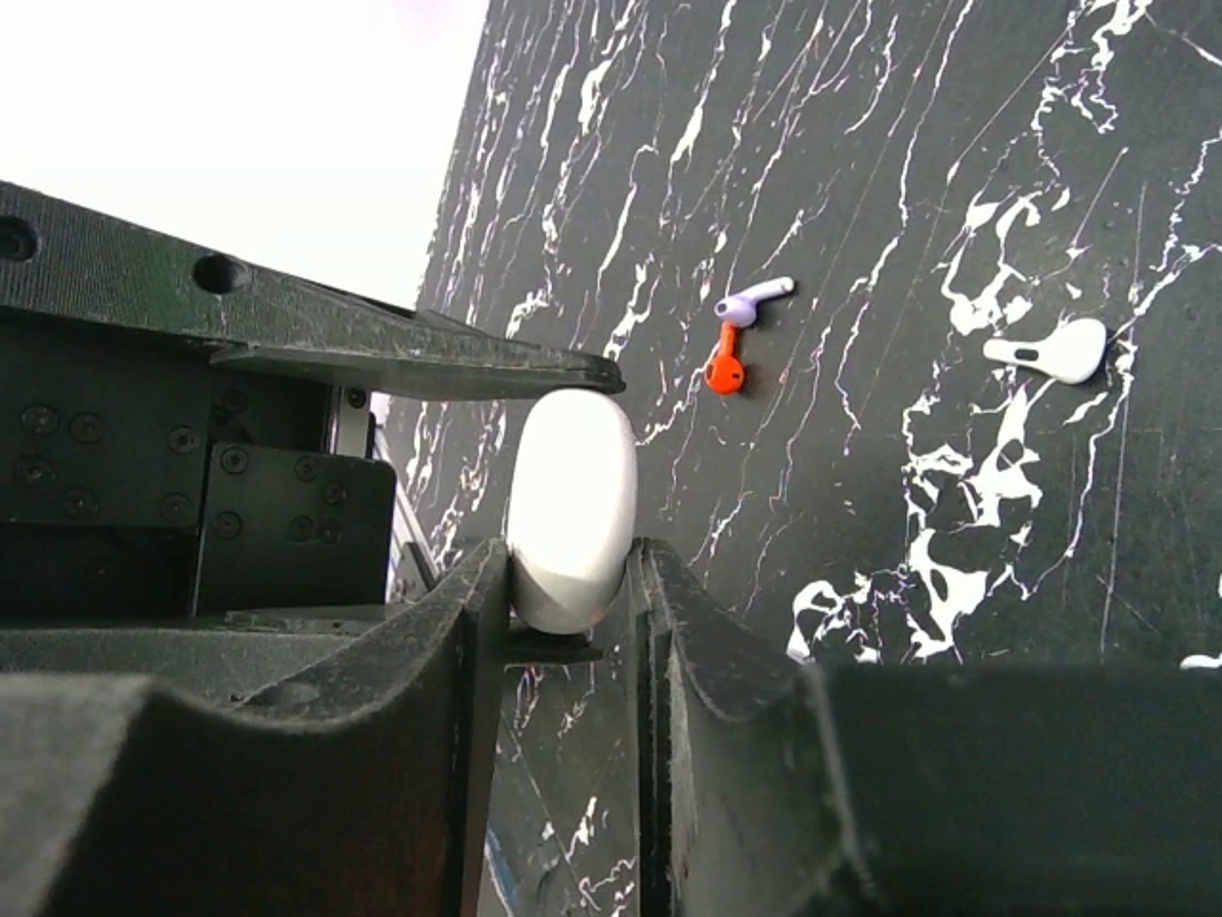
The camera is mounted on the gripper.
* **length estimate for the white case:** 46 mm.
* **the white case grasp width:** 24 mm.
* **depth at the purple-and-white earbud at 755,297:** 297 mm.
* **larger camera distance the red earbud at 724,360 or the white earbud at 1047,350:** The red earbud.
